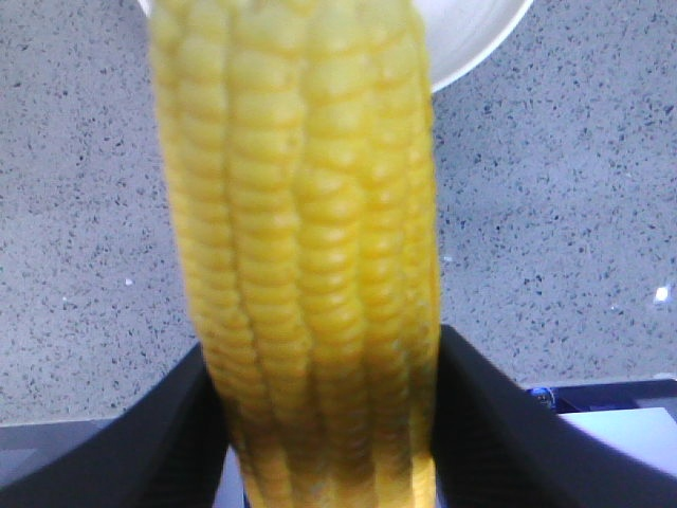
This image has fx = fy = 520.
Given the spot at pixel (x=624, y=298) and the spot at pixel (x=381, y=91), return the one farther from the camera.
the spot at pixel (x=624, y=298)
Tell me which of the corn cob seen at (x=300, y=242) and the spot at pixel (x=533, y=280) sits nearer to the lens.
the corn cob seen at (x=300, y=242)
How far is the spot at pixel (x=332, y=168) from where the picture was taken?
7.5cm
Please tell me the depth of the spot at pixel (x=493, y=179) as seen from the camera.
24.5cm
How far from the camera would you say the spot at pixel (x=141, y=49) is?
26.5cm
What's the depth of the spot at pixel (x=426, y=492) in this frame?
8.6cm
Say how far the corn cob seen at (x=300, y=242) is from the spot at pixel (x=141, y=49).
22.7cm
